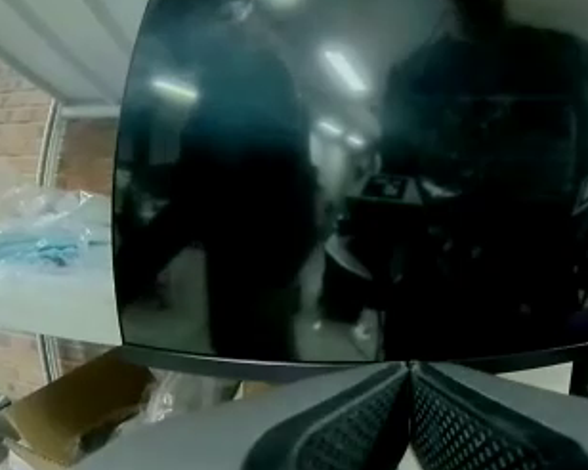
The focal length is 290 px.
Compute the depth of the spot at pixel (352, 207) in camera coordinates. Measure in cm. 17.6 cm
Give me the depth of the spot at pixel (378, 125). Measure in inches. 6.4 in
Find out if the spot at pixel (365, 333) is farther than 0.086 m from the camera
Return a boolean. true
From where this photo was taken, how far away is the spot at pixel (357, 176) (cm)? 17.2 cm
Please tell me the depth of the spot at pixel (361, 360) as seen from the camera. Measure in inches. 7.4 in
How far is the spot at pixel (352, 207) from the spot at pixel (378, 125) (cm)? 5.3 cm
